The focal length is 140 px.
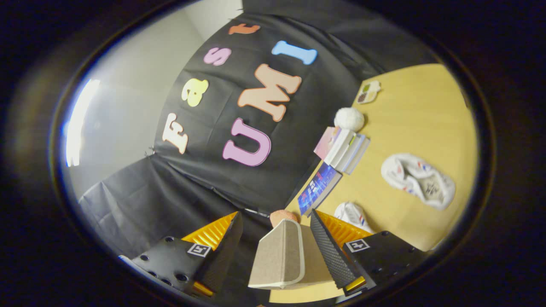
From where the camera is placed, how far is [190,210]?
2.555 feet

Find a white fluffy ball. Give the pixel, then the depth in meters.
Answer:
(349, 119), 0.499 meters

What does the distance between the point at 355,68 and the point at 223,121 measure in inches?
39.41

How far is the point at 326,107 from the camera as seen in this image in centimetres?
78.3

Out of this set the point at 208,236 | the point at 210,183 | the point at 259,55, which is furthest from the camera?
the point at 210,183

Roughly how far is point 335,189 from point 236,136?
27.64 inches

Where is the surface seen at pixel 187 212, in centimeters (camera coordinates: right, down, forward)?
(-60.8, 42.5, 74.8)

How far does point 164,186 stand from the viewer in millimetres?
798

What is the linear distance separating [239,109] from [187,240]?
2.959 feet

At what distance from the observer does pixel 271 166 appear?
948mm

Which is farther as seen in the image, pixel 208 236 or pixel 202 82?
pixel 202 82

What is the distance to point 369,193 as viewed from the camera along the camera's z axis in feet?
1.112

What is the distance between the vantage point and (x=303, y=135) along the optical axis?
0.859m

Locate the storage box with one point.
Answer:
(281, 256)

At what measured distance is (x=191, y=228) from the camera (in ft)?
2.182

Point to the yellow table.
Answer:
[418, 111]

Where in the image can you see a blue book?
(318,189)

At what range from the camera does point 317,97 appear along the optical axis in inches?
30.25

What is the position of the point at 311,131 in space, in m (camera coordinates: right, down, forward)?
(0.218, -0.194, 0.847)

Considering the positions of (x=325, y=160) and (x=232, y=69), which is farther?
(x=232, y=69)

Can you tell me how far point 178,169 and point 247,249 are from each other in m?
0.923
